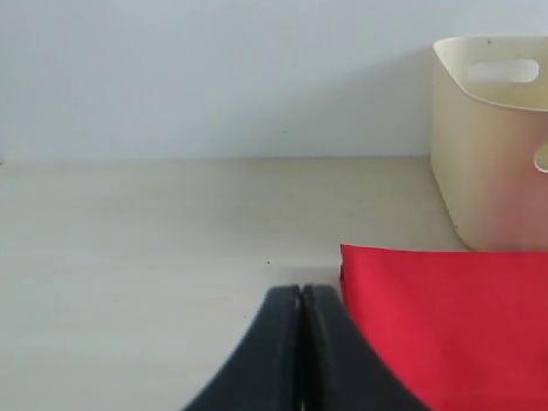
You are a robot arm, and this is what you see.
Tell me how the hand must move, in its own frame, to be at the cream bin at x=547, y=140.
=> Go 19.1 cm right, 6.2 cm down and 32.9 cm forward.
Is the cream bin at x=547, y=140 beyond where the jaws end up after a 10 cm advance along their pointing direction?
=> yep
